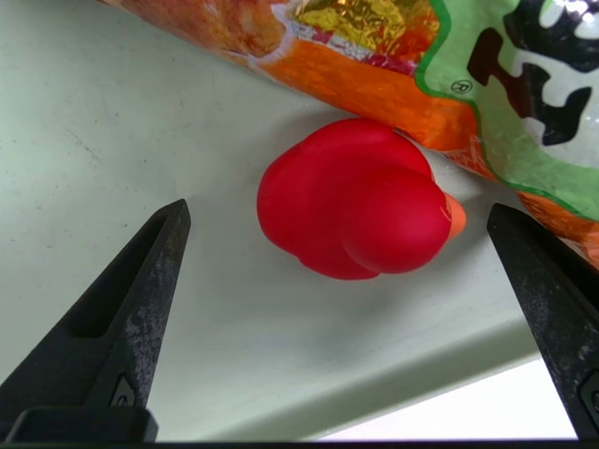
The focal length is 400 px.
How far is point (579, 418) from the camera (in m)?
0.081
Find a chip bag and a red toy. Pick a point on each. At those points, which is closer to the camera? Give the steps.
Chip bag: pixel (531, 100), depth ≈ 7.0 cm
Red toy: pixel (354, 199), depth ≈ 9.6 cm
Comparison: 7.0 < 9.6
Answer: chip bag
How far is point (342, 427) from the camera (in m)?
0.146
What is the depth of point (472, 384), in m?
0.151
